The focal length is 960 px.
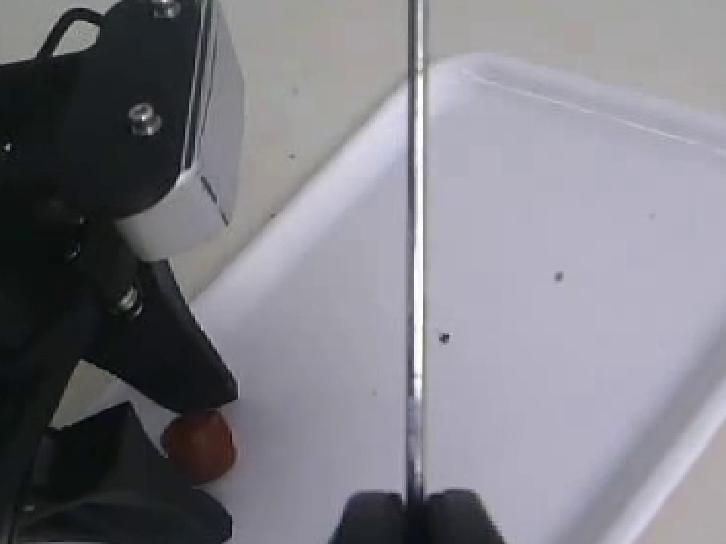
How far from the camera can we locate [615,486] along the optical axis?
0.26m

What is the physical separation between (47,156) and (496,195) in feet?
0.60

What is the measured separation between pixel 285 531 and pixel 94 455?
76 millimetres

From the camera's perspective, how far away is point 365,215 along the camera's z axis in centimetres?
37.4

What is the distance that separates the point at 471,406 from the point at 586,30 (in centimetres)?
17.6

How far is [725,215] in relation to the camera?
30.3 centimetres

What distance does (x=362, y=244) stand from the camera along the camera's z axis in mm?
365

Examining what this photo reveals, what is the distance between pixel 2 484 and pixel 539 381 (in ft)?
0.52

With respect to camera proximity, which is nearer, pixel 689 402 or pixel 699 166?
pixel 689 402

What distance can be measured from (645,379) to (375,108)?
188 millimetres

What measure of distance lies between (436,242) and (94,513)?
153 mm

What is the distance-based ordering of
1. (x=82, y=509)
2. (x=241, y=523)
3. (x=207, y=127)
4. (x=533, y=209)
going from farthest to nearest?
1. (x=533, y=209)
2. (x=241, y=523)
3. (x=82, y=509)
4. (x=207, y=127)

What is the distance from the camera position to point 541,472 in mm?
274

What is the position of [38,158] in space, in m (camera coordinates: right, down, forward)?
(-0.068, -0.024, 0.206)

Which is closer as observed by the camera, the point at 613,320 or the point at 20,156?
the point at 20,156

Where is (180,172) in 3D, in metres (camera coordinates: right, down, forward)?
(-0.035, -0.019, 0.189)

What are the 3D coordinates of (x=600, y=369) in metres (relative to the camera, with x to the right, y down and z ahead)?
(0.072, 0.029, 0.287)

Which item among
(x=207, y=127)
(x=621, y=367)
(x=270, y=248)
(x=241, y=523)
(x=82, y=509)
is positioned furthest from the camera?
(x=270, y=248)

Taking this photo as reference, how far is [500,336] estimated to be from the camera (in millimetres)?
310

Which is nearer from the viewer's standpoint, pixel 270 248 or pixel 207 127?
pixel 207 127

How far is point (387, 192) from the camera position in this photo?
0.38 metres

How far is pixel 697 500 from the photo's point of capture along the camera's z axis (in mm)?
252

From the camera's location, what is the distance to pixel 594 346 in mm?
293
